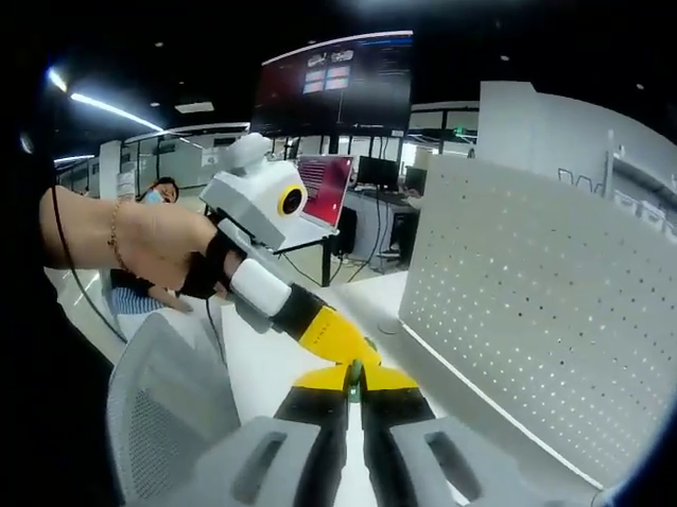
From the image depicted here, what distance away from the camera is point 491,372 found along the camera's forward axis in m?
0.27

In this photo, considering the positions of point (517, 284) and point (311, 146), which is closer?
point (517, 284)

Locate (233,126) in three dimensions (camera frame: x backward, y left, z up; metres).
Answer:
(-4.716, 2.769, 3.304)

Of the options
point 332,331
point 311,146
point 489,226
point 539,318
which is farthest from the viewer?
point 311,146

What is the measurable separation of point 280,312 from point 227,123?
6.34 metres

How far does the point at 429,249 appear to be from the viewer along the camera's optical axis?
15.50 inches

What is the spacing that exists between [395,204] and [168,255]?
7.790 feet

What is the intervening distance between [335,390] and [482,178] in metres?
0.34

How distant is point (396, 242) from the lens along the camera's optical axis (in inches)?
98.49

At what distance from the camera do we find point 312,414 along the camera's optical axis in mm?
60

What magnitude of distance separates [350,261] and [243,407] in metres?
2.42

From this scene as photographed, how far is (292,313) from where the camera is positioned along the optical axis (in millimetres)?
123

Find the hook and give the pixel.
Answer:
(356, 377)

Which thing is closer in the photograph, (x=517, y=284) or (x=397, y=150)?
(x=517, y=284)

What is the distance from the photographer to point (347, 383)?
87mm

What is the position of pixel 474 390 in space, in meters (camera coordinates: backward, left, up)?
(-0.298, -0.247, -0.253)

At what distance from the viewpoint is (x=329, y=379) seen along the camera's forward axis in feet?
0.28

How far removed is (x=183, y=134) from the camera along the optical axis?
4202 millimetres
